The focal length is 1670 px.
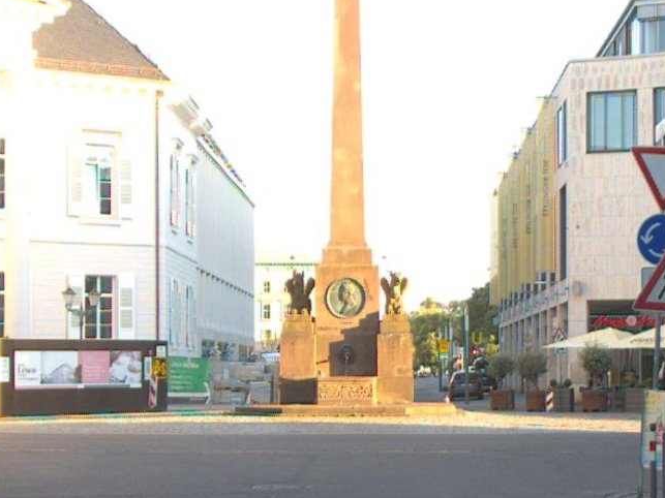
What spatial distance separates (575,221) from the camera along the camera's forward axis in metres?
71.6

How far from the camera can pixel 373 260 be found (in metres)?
45.9

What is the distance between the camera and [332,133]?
46.2m

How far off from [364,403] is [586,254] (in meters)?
29.2

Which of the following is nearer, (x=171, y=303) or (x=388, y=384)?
(x=388, y=384)

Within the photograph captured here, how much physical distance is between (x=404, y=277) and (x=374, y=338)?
2187mm

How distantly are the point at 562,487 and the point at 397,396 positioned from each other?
23.6m

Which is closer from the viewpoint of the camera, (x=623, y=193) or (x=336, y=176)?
(x=336, y=176)

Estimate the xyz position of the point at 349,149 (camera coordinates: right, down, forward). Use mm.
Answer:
(474, -2611, 46241)

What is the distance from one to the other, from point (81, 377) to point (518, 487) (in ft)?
130

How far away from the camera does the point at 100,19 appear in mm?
75795

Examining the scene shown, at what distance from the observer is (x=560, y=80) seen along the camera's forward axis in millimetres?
75365

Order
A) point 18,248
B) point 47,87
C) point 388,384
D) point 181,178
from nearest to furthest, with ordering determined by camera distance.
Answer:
1. point 388,384
2. point 18,248
3. point 47,87
4. point 181,178

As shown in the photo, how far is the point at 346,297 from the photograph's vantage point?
45.5m

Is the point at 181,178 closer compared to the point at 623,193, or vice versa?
the point at 623,193

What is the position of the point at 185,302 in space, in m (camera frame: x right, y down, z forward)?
(-6.84, 2.41, 78.52)

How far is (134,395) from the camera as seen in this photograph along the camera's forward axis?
60584mm

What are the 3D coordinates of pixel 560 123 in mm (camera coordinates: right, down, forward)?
(10210, -5364, 74976)

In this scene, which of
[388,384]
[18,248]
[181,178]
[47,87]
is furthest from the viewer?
[181,178]

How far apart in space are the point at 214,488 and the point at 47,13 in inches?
1835

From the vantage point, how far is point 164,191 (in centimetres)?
7260

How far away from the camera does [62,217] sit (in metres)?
70.3

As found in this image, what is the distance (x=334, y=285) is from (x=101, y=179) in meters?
28.1
